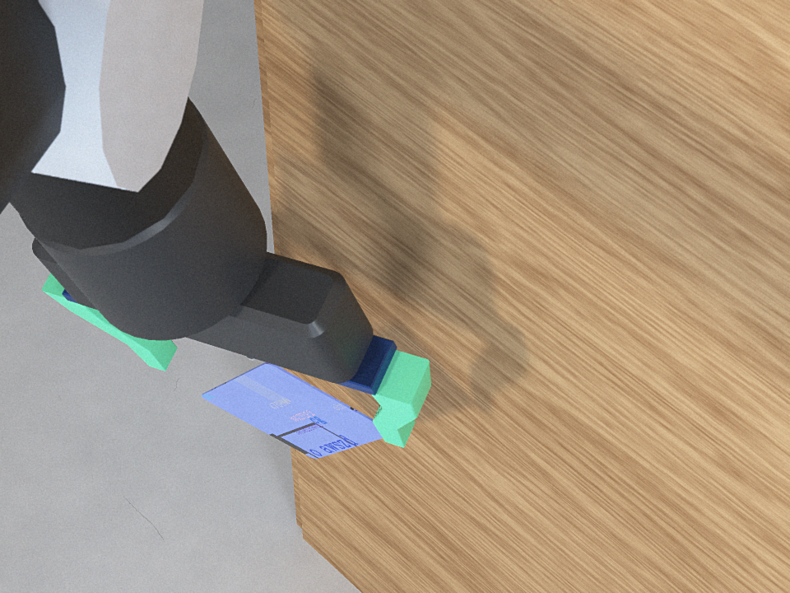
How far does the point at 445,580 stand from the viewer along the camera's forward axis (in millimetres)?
788

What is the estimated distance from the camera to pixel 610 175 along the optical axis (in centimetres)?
52.0

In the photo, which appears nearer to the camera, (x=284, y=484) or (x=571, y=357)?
(x=571, y=357)

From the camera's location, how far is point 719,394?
0.542 m

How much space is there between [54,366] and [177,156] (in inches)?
20.06

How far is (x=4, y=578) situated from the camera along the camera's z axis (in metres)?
0.884

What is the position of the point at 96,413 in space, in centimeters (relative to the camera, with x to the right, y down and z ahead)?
(-16.2, 6.4, 94.9)

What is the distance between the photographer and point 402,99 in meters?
0.584

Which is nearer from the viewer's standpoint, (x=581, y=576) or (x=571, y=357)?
(x=571, y=357)

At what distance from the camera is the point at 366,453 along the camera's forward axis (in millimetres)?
775

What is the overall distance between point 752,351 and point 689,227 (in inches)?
1.69

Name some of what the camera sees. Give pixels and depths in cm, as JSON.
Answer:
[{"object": "card", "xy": [293, 411], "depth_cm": 65.7}]

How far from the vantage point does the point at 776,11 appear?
43.0 cm

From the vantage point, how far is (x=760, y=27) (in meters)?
0.437

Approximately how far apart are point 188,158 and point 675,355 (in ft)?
0.549

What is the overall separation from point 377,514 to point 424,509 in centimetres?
4.9

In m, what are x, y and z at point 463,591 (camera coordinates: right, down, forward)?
(0.031, 0.132, 0.780)

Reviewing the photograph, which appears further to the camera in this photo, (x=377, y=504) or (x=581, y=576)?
(x=377, y=504)
